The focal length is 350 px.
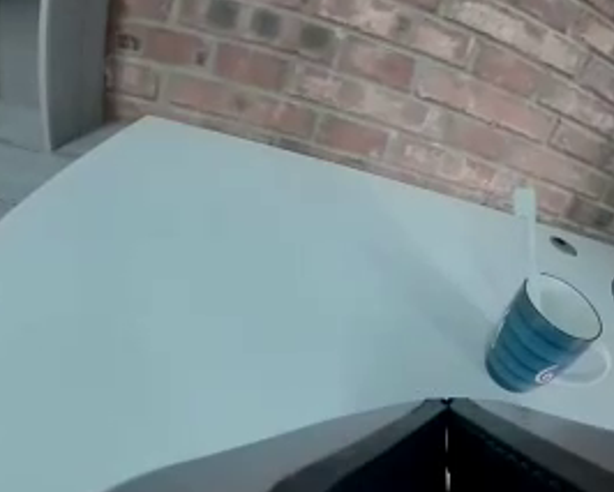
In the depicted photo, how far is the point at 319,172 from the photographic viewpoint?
51.7 cm

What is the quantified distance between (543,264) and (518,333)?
288 millimetres

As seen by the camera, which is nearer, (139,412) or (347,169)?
(139,412)

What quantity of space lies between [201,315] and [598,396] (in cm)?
39.1

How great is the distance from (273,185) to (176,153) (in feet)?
0.46

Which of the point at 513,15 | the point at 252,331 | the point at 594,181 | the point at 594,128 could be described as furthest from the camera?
the point at 594,181

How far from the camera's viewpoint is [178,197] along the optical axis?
0.41 metres

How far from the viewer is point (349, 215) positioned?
44.2 cm

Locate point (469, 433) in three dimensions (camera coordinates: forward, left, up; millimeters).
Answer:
(79, -39, -51)

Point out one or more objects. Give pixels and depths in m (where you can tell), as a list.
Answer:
- white toothbrush (522, 225)
- blue striped cup (541, 336): 0.208 m

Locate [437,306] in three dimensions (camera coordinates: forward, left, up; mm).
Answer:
(341, -131, -64)

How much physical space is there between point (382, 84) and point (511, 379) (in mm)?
418

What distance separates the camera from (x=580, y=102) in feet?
1.34

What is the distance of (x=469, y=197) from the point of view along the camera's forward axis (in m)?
0.55

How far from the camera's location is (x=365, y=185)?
51.4 centimetres

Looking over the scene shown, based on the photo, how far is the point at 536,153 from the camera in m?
0.47

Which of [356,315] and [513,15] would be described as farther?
[513,15]

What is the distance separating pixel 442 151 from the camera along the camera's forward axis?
0.51 m
